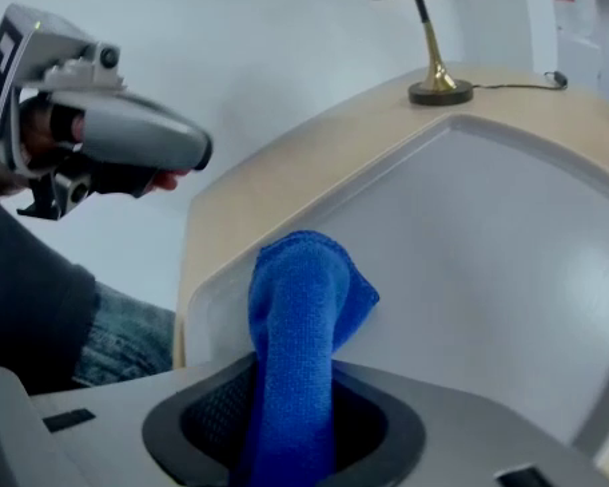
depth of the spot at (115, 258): 48.6 cm.
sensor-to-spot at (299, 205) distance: 25.9 cm.
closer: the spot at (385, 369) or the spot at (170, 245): The spot at (385, 369).
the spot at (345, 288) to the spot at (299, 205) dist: 16.7 cm.
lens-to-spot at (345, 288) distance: 11.2 cm.
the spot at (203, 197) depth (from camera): 45.6 cm.
